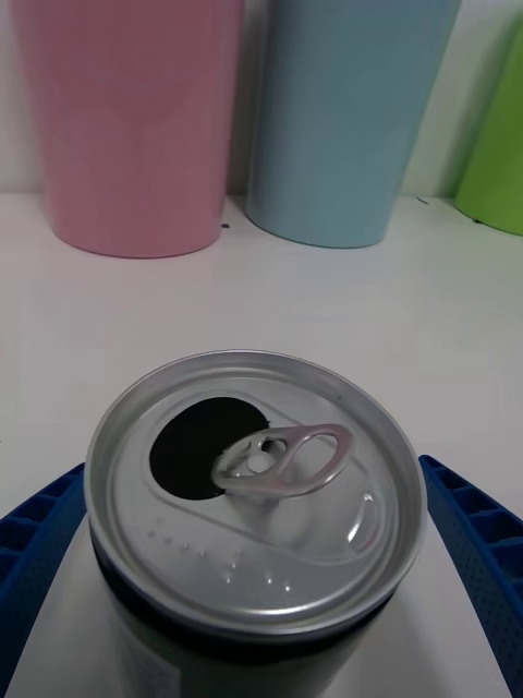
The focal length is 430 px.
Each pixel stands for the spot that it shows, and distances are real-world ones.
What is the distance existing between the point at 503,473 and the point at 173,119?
0.288 meters

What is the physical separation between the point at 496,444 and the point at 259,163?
0.317 meters

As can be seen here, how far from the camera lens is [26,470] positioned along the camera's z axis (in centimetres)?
17.0

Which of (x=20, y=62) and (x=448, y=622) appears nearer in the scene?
(x=448, y=622)

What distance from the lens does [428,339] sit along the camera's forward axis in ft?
0.946

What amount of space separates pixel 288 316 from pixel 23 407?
0.168 m

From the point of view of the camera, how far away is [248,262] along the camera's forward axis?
360 millimetres

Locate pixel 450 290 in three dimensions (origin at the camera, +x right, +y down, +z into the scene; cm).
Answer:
(16.1, -5.1, 35.9)

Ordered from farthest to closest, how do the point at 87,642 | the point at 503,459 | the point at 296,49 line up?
the point at 296,49
the point at 503,459
the point at 87,642

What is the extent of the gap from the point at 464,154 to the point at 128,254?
48.6 cm

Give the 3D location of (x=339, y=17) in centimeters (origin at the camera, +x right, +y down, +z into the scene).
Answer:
(5.6, -23.7, 30.1)

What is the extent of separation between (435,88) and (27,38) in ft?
1.464

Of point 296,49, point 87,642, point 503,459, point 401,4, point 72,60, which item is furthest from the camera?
point 296,49

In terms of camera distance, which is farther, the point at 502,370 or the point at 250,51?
the point at 250,51

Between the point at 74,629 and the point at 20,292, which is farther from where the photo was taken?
the point at 20,292

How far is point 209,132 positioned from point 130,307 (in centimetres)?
14.4

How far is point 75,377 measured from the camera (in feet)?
0.714

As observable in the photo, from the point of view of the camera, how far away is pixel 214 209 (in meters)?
0.361

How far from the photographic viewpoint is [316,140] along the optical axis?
1.157 ft

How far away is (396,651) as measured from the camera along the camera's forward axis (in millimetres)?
135

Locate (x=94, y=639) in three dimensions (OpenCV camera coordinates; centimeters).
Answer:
(-5.0, 8.8, 12.9)

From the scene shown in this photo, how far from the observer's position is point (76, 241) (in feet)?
1.106

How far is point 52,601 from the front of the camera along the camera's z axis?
5.35 inches
